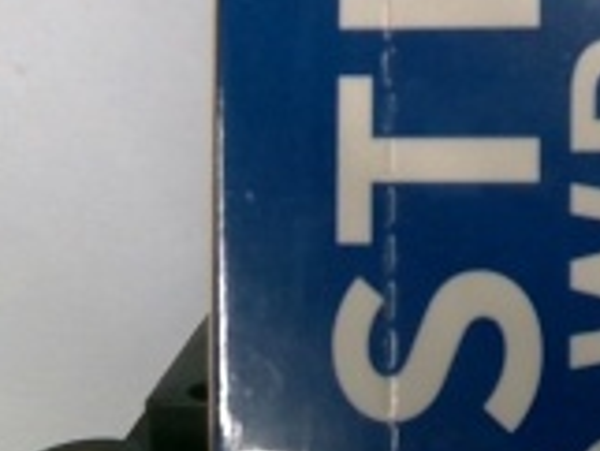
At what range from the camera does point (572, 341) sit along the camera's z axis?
4.8 cm

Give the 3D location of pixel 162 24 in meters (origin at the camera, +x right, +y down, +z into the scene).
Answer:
(-0.018, -0.028, 0.118)

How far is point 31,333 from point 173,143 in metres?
0.033

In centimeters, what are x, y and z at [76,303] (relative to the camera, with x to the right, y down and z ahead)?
(-3.0, 1.1, 12.0)

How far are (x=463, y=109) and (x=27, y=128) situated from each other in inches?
3.37

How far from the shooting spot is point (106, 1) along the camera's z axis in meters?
0.120

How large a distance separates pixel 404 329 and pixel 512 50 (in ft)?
0.062

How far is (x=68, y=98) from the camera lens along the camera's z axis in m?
0.121

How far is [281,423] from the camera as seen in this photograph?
0.052 m

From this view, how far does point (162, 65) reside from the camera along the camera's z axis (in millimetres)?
118

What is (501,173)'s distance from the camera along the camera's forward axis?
1.94 inches

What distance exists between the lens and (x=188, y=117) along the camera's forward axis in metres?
0.118

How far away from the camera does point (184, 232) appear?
117 mm

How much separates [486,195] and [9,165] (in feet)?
0.291

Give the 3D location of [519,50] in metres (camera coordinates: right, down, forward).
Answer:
(0.014, -0.011, 0.049)

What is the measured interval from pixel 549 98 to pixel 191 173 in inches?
2.94

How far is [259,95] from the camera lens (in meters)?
0.054
